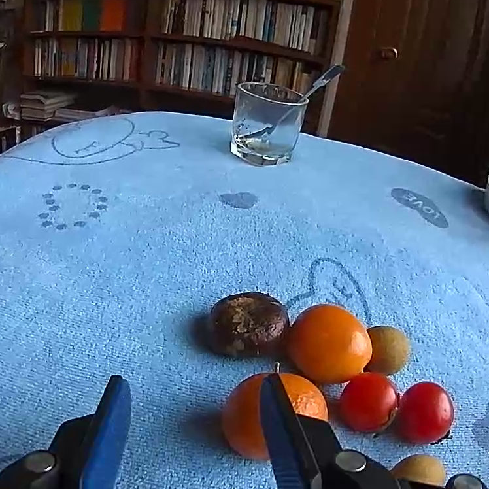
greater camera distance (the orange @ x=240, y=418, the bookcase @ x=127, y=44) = The bookcase.
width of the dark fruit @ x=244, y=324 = 3.8cm.
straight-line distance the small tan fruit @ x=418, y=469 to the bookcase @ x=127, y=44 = 204.4cm.
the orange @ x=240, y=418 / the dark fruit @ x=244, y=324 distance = 5.3cm.
